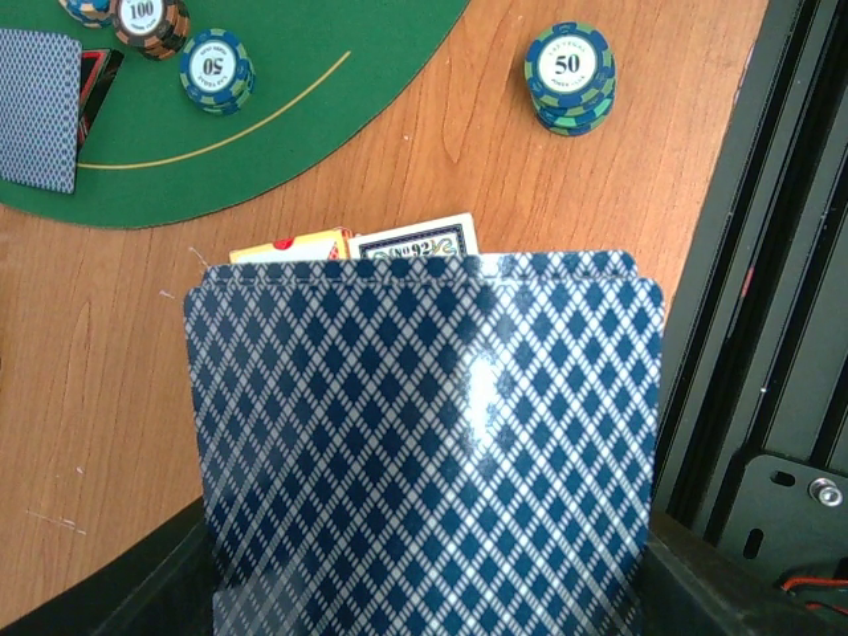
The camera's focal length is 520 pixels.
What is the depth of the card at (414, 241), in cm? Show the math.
Real size ≈ 6.4 cm
Endpoints: (349, 251), (474, 233)
Size in pixels = √((474 - 349)² + (251 - 233)²) = 126 px
Depth = focal length × real size / size in pixels = 520 × 6.4 / 126 = 26.4 cm
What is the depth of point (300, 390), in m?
0.064
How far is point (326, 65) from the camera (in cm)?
28.1
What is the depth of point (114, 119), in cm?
30.6
